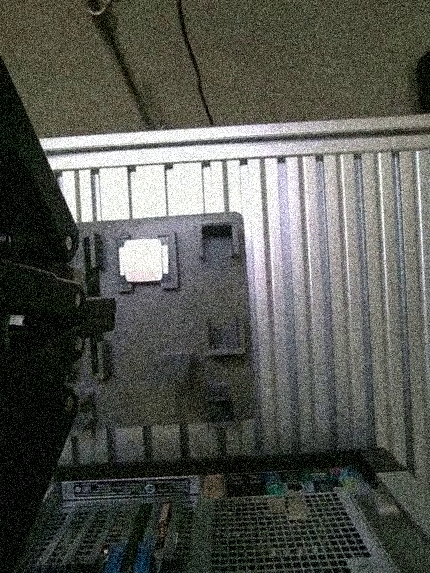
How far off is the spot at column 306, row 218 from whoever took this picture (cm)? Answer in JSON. {"answer_cm": 37.3}
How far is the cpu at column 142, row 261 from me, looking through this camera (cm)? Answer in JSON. {"answer_cm": 35.5}
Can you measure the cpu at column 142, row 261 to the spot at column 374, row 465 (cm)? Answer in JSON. {"answer_cm": 29.5}
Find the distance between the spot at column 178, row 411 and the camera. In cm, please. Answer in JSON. {"answer_cm": 37.2}
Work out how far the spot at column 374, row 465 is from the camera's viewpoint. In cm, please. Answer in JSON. {"answer_cm": 32.9}
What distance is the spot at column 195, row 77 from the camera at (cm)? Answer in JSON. {"answer_cm": 120.2}
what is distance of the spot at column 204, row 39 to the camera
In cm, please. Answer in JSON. {"answer_cm": 120.2}
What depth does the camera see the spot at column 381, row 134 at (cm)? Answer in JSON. {"answer_cm": 37.3}
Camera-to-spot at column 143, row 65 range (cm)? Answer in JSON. {"answer_cm": 121.2}
